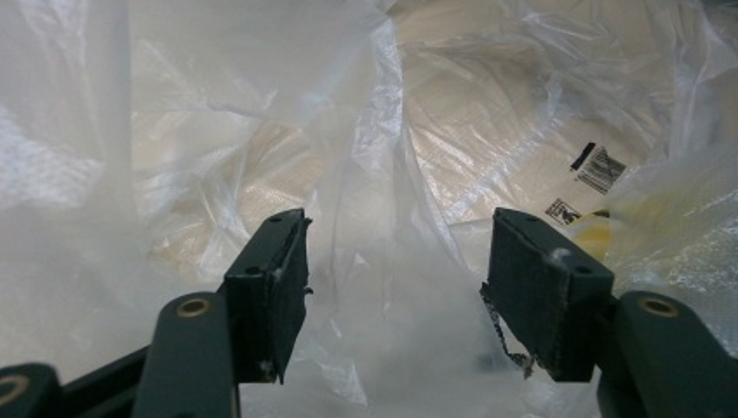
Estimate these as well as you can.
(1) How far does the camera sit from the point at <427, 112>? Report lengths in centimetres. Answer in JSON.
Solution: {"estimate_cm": 23.6}
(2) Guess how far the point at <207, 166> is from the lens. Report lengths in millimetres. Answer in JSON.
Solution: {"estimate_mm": 186}
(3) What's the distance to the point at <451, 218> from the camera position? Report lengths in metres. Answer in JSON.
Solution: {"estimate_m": 0.191}
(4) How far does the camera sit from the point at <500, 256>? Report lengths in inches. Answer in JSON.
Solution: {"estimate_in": 3.9}
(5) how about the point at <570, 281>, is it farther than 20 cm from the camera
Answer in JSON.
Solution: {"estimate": false}
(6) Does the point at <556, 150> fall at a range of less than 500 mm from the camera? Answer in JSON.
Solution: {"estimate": true}
